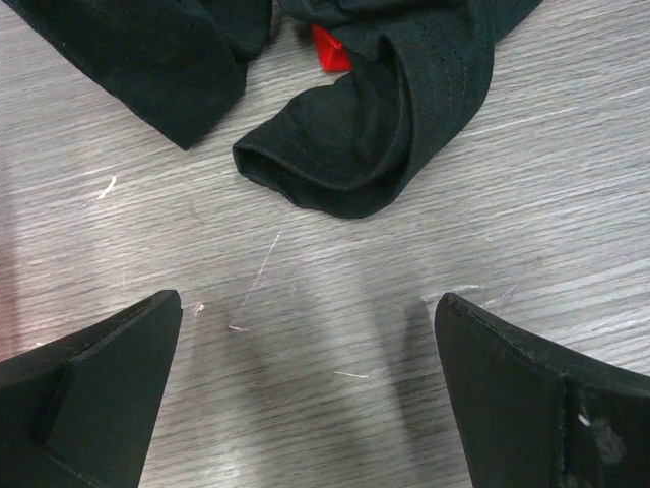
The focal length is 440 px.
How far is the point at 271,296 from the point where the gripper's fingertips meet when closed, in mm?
31

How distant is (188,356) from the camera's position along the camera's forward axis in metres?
0.171

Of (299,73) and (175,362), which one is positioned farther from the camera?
(299,73)

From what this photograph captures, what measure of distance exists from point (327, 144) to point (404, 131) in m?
0.039

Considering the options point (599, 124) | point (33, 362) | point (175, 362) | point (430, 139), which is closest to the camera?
point (33, 362)

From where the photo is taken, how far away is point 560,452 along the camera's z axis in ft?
0.249

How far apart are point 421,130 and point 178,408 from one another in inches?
5.29

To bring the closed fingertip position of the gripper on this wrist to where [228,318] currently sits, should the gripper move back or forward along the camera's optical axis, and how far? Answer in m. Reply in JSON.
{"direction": "forward", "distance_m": 0.025}

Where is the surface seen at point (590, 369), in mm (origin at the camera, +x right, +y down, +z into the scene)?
(50, 23, 82)

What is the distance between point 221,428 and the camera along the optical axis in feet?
0.530

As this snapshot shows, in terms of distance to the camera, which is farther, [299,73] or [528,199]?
[299,73]

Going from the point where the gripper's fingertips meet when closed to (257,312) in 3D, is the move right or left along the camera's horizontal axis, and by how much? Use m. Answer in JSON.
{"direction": "left", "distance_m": 0.020}

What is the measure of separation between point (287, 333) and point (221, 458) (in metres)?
0.051

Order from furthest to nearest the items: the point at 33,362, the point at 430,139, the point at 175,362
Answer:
the point at 175,362 > the point at 430,139 > the point at 33,362

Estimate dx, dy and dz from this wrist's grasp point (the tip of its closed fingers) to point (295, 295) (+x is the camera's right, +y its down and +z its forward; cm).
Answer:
(-0.5, 0.1, 2.7)

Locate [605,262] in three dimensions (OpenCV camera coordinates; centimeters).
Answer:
(10.9, 0.7, 17.3)

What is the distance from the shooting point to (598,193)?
0.595ft

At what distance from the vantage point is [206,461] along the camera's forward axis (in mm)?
159

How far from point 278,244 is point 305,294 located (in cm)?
2.4

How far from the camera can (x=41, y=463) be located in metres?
0.073

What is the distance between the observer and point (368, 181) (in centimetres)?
15.0

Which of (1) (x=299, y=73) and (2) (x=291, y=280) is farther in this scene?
(1) (x=299, y=73)

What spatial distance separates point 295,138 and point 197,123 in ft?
0.141

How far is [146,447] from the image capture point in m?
0.120

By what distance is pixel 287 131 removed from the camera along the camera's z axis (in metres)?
0.178

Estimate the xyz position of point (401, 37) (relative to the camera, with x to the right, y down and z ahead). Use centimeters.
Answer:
(2.5, -6.7, 14.4)

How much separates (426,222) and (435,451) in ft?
0.285
